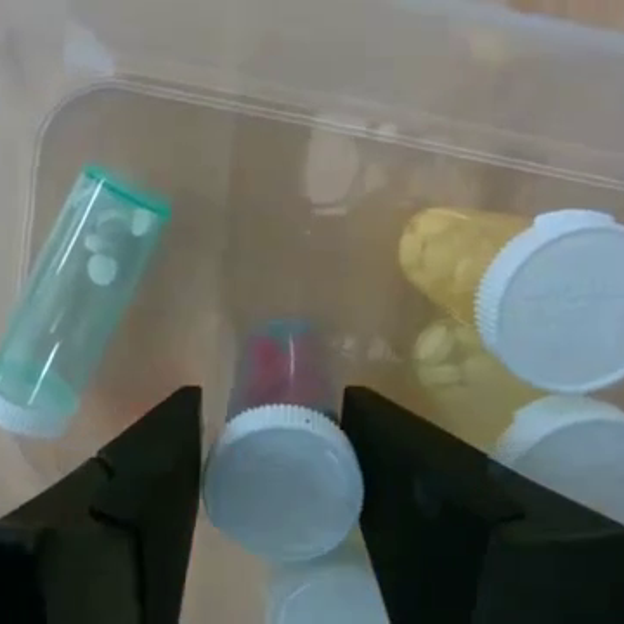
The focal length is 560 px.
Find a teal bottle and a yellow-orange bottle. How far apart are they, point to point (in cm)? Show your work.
Teal bottle: pixel (63, 299), depth ≈ 13.5 cm
Yellow-orange bottle: pixel (539, 295), depth ≈ 8.1 cm
Gap across the image ≈ 8.5 cm
Depth gap = 13.5 - 8.1 = 5.4 cm
Distance = √(gap across the image² + depth gap²) = √(8.5² + 5.4²) = 10.1 cm
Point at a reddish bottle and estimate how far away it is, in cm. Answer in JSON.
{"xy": [279, 470], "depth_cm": 8.8}
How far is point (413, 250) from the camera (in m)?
0.134
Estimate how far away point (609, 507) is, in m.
0.094
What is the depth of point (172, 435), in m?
0.081
